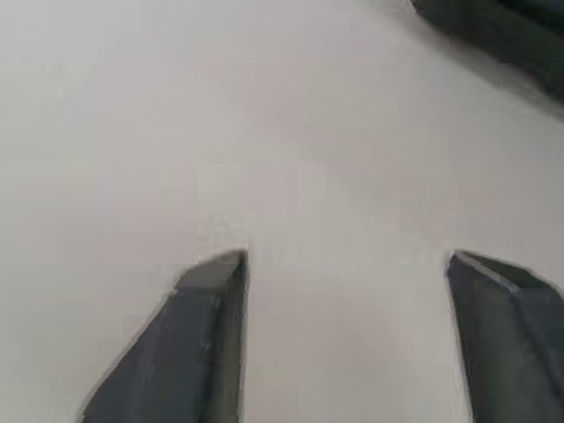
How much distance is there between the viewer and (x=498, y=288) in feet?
0.261

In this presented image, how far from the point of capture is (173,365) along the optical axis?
66mm

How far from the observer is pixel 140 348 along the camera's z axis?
0.069 m

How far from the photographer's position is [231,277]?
84 mm

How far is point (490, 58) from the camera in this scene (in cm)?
17.6

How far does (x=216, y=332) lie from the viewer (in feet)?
0.232

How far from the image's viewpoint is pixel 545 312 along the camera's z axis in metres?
0.072

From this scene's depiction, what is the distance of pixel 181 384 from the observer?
64mm
